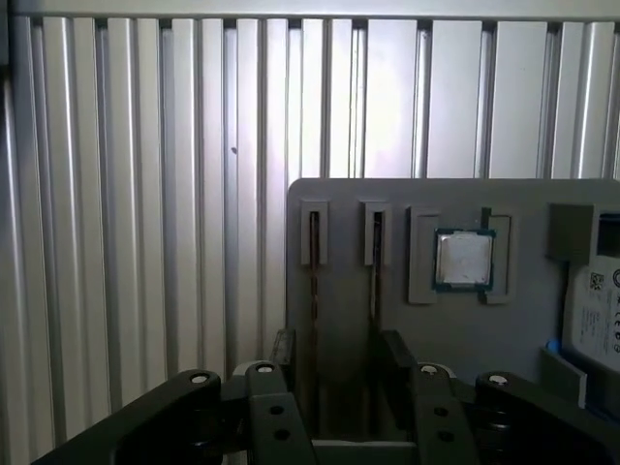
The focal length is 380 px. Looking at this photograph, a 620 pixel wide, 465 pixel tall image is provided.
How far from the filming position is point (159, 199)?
0.244 m

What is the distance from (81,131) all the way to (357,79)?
6.95 inches

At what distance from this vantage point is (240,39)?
0.233 metres

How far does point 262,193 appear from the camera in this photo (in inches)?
9.54

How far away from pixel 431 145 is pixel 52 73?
24.0cm

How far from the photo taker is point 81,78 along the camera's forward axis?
9.32 inches

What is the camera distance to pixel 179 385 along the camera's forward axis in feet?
0.329

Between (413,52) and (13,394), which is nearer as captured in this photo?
(413,52)

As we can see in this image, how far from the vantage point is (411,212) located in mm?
225

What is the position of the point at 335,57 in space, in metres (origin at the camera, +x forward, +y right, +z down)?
(0.233, 0.015, -0.110)

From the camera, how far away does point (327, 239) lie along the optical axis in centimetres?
21.8

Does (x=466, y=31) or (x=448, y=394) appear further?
(x=466, y=31)

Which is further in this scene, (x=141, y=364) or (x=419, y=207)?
(x=141, y=364)

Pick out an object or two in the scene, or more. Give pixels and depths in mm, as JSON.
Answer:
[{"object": "gray tray", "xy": [334, 208], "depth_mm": 233}, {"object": "ram", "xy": [313, 291], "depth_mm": 239}, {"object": "processor", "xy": [464, 260], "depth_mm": 225}]

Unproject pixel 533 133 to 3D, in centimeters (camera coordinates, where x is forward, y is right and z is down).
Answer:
(23.5, 13.8, -6.4)

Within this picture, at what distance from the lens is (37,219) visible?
9.68 inches

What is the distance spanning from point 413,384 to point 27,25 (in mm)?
295
